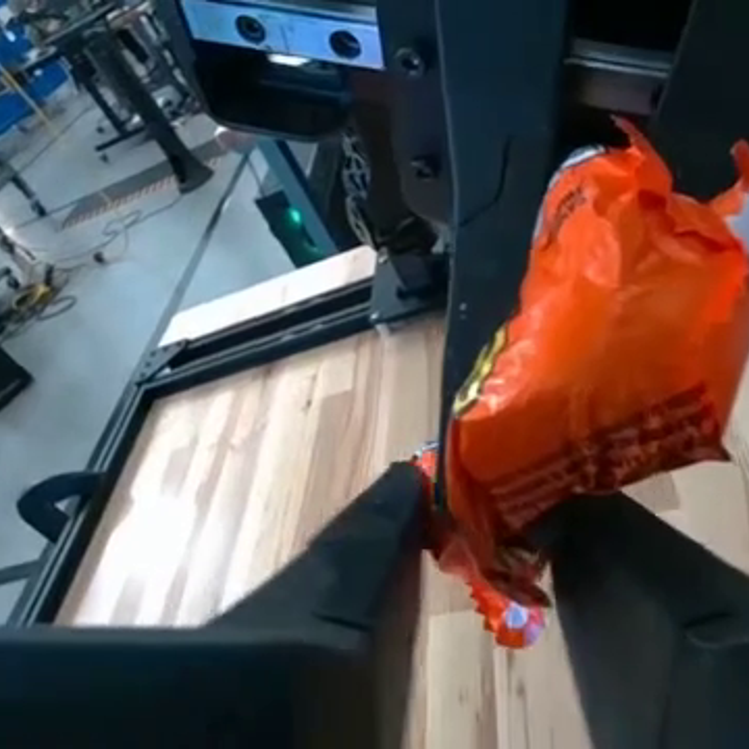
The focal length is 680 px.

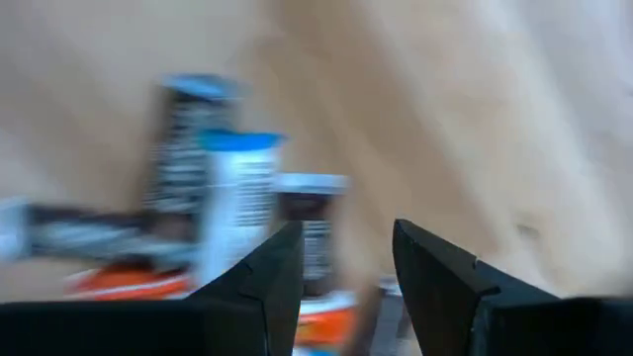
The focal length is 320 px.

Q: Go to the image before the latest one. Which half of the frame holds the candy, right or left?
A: Right.
